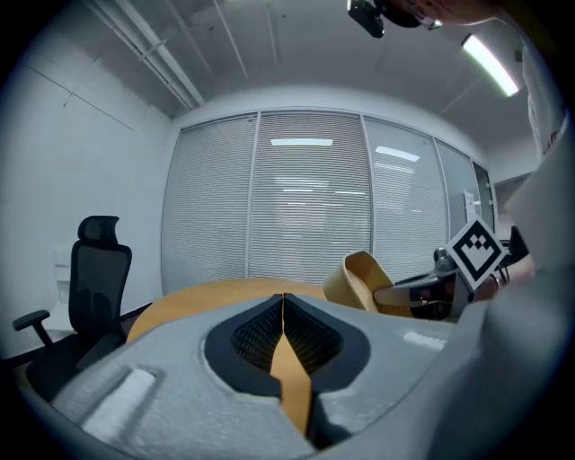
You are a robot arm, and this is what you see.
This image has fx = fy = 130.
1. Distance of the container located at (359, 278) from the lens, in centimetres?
approximately 21.3 cm
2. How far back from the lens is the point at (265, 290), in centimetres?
approximately 79.5 cm
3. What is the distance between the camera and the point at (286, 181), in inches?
approximately 45.5 in
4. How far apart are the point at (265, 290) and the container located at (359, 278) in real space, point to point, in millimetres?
approximately 704 mm
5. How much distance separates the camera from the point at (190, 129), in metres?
approximately 1.277 m
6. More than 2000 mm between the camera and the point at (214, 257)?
no
